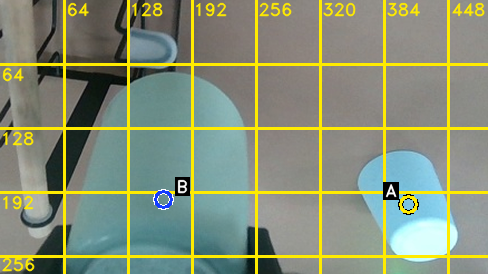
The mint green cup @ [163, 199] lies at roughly 0.13 metres from the camera.
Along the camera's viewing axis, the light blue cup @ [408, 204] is 0.39 metres out.
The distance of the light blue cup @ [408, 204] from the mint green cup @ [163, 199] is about 0.33 metres.
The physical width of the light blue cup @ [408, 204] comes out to 0.07 metres.
